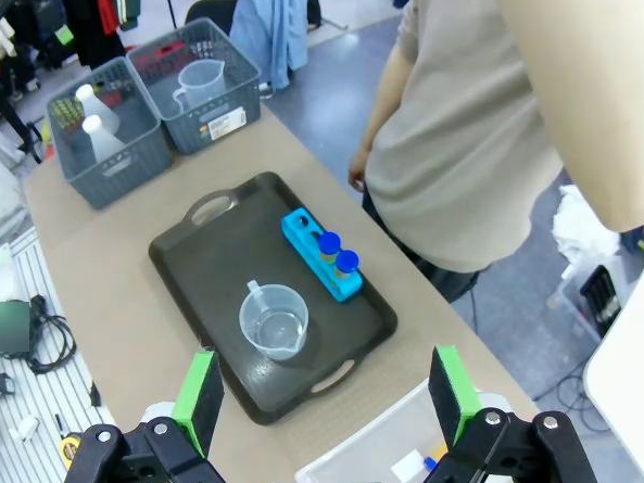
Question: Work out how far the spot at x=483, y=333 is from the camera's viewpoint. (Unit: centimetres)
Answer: 155.4 cm

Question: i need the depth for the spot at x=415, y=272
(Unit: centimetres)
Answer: 69.3 cm

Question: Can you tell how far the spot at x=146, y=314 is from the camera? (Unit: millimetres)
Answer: 651 mm

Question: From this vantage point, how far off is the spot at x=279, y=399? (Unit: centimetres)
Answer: 59.3 cm

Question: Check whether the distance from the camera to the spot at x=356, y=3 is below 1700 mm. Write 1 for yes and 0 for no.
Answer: 0

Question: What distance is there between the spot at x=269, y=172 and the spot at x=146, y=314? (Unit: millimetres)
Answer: 354 mm

